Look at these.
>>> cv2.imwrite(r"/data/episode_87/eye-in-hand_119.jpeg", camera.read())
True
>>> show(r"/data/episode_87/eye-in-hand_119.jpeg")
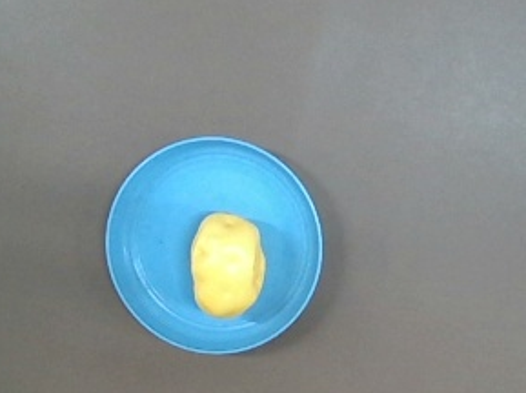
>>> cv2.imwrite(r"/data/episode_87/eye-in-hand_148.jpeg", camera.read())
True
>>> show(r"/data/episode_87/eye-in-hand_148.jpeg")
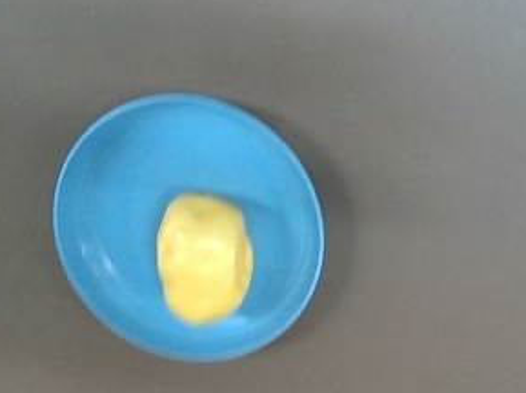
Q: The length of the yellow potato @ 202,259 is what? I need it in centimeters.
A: 9.0
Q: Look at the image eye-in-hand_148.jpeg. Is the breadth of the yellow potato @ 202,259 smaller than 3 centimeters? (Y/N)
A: N
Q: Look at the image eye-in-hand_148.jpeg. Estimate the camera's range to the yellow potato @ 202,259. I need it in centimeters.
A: 47.1
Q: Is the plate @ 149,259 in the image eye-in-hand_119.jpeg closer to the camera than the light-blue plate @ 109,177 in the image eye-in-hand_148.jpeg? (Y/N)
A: N
